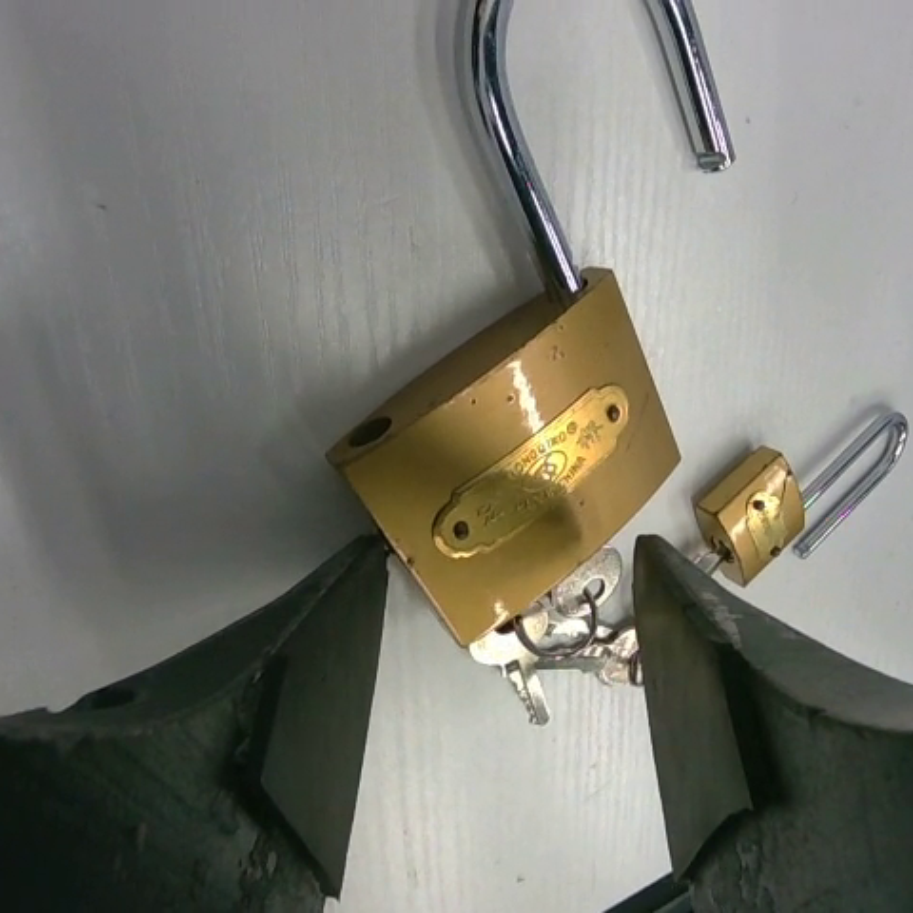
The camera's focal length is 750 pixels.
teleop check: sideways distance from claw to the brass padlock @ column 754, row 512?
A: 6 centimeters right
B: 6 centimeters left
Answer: A: 6 centimeters right
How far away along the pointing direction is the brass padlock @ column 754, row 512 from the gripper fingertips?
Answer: 3 centimeters
